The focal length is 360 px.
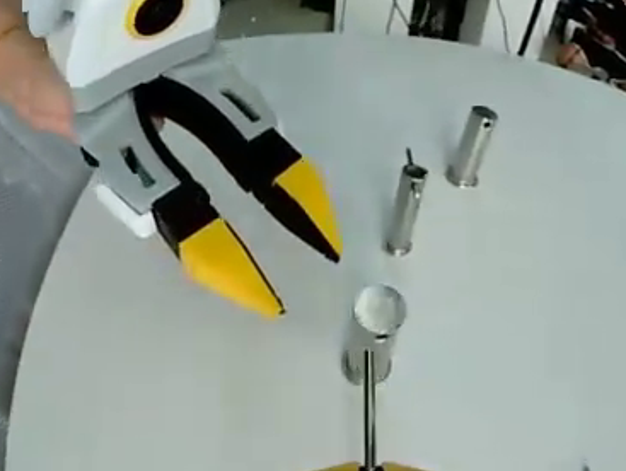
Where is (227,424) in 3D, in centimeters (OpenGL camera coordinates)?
(-4.5, -9.2, -16.0)

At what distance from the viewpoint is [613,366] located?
6.39 inches

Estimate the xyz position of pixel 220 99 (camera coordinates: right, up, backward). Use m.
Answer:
(-0.045, 0.067, -0.165)

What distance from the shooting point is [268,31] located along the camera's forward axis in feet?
8.147

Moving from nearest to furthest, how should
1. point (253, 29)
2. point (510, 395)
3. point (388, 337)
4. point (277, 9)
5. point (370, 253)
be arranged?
point (388, 337), point (510, 395), point (370, 253), point (253, 29), point (277, 9)

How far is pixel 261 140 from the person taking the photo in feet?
0.537

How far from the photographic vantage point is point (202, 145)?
0.307m

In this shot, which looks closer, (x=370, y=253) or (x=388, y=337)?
(x=388, y=337)

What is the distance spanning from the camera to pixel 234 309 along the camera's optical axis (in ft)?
0.663

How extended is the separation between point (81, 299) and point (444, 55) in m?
0.498

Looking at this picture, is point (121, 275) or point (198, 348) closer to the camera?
point (198, 348)

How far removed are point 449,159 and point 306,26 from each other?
9.062ft

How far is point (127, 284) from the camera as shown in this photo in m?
0.218

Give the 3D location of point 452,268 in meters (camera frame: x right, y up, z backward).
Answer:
(0.087, -0.019, -0.214)

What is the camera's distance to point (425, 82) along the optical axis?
375mm

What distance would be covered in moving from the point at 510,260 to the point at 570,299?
5.1 centimetres

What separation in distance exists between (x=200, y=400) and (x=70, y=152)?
282mm

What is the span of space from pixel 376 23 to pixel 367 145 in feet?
5.857

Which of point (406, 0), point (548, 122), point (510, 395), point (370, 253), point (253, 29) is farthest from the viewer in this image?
point (253, 29)

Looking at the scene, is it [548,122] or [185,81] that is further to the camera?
[548,122]

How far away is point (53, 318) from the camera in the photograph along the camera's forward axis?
0.205 meters

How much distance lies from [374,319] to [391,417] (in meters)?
0.069

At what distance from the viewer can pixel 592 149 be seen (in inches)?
12.33
